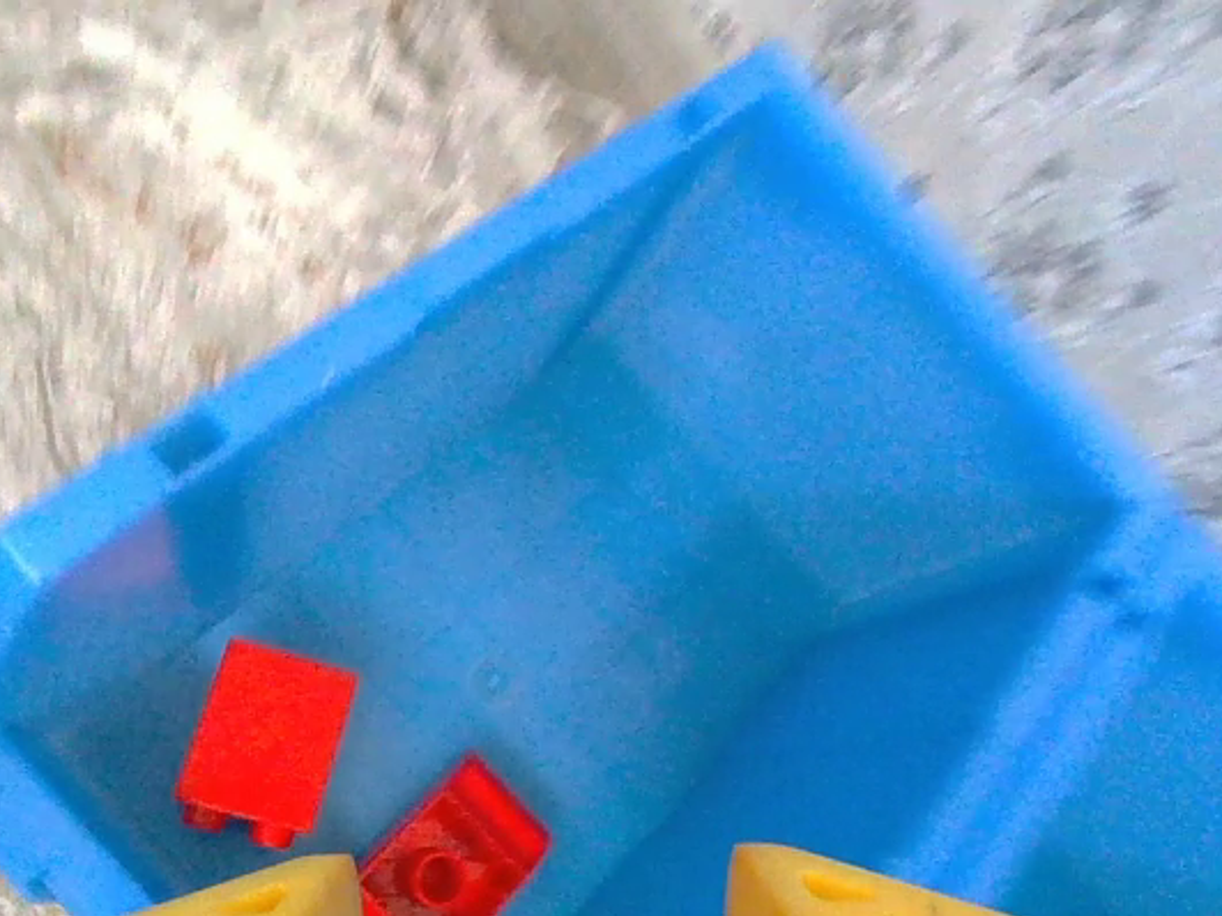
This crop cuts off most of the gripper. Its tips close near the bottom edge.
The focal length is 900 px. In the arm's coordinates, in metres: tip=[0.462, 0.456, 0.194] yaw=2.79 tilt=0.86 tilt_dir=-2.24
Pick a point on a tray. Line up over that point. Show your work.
Tray: at (903, 348)
Where the gripper would land: (338, 897)
Offset right in the picture ≈ 0.121 m
Offset up in the picture ≈ 0.131 m
Picture right, in the arm's axes = (cos(yaw), sin(yaw)) = (cos(2.79), sin(2.79)) = (-0.939, 0.344)
Picture up, in the arm's axes = (-sin(yaw), cos(yaw)) = (-0.344, -0.939)
Move = offset right × picture right + offset up × picture up = 0.121 × (-0.939, 0.344) + 0.131 × (-0.344, -0.939) = (-0.159, -0.081) m
New position = tip + move = (0.462, 0.456) + (-0.159, -0.081) = (0.303, 0.375) m
Distance to move = √((-0.159)² + (-0.081)²) = 0.178 m
Lined up before moving (within 0.02 m)? 0.178 ≥ 0.02, so no
